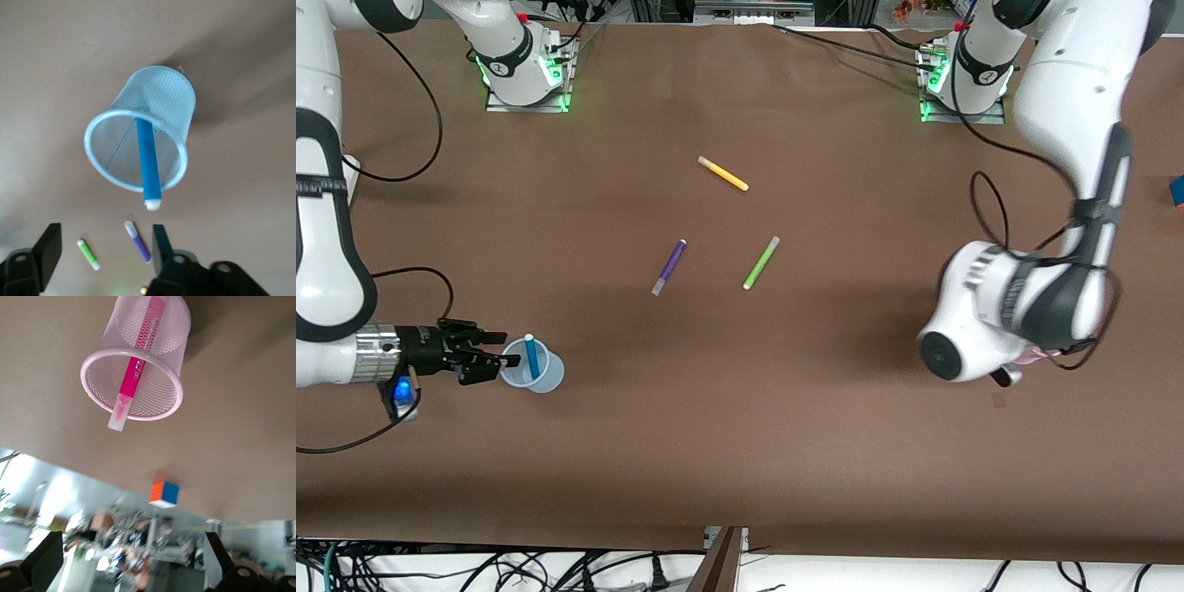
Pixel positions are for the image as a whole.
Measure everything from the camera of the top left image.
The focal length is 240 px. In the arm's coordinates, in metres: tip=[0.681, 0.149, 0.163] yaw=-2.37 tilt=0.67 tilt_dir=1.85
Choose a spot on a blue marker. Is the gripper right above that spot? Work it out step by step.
Blue marker: pixel (148, 163)
Spot straight below the gripper: (140, 164)
Offset right in the image ≈ 0.007 m
Offset up in the image ≈ 0.003 m
Image right, in the arm's axes = (cos(yaw), sin(yaw)) = (cos(-2.37), sin(-2.37)) = (-0.717, -0.697)
Image up, in the arm's axes = (-sin(yaw), cos(yaw)) = (0.697, -0.717)
Move = offset right × image right + offset up × image up = 0.007 × (-0.717, -0.697) + 0.003 × (0.697, -0.717) = (-0.003, -0.007) m
New position = tip + move = (0.681, 0.149) + (-0.003, -0.007) = (0.678, 0.142) m
Distance to move = √((-0.003)² + (-0.007)²) = 0.008 m
Lined up (within 0.02 m)? 0.008 < 0.02, so yes
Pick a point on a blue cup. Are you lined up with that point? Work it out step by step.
Blue cup: pixel (111, 132)
Spot straight below the gripper: (140, 164)
Offset right in the image ≈ -0.040 m
Offset up in the image ≈ 0.007 m
Image right, in the arm's axes = (cos(yaw), sin(yaw)) = (cos(-2.37), sin(-2.37)) = (-0.717, -0.697)
Image up, in the arm's axes = (-sin(yaw), cos(yaw)) = (0.697, -0.717)
Move = offset right × image right + offset up × image up = -0.040 × (-0.717, -0.697) + 0.007 × (0.697, -0.717) = (0.034, 0.023) m
New position = tip + move = (0.681, 0.149) + (0.034, 0.023) = (0.715, 0.172) m
Distance to move = √(0.034² + 0.023²) = 0.041 m
Lined up (within 0.02 m)? 0.041 ≥ 0.02, so no
